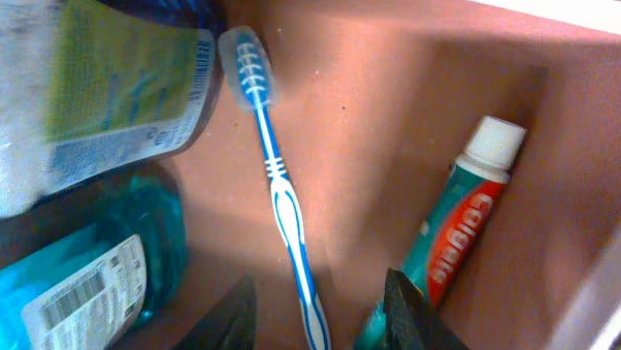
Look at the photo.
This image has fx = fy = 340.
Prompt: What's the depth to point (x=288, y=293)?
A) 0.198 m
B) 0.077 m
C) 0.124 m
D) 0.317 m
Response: A

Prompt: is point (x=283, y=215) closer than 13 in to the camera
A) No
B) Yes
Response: B

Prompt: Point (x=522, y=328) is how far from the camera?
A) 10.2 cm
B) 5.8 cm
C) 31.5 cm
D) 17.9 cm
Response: A

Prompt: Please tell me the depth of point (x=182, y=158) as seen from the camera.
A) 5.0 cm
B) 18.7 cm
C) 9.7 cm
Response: B

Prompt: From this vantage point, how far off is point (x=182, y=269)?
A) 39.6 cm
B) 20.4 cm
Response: B

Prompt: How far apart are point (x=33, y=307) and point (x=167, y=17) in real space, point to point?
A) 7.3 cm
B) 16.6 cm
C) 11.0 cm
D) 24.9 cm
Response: C

